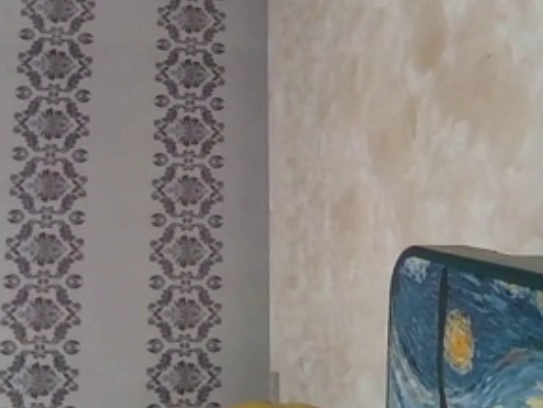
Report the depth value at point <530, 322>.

Around 12.2 centimeters

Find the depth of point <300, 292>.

Around 56.4 centimeters

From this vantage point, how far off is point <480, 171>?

Around 29.7 centimeters

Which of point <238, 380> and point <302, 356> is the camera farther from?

Point <238, 380>

